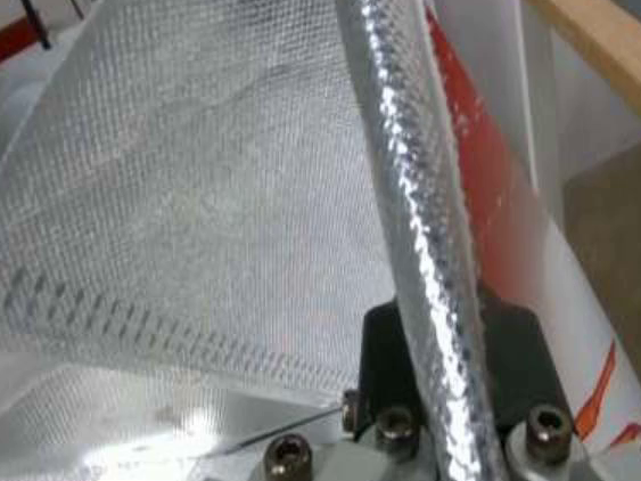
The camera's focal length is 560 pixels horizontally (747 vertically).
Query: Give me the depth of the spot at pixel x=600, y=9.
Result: Depth: 409 mm.
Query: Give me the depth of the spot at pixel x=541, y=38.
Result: Its depth is about 836 mm.
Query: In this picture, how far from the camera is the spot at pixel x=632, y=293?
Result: That's 1117 mm.
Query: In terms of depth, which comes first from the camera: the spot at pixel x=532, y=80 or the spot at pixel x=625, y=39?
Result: The spot at pixel x=625, y=39 is closest.
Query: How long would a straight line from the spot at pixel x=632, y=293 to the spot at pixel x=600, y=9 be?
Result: ~872 mm
